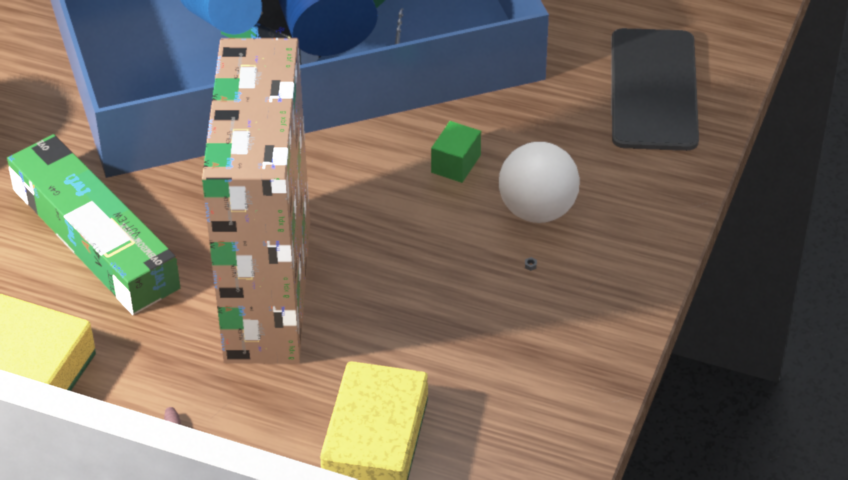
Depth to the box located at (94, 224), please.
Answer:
Roughly 5.3 feet
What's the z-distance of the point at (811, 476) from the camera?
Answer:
Roughly 8.4 feet
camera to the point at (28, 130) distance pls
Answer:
Roughly 5.8 feet
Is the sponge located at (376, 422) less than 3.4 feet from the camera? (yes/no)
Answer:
No
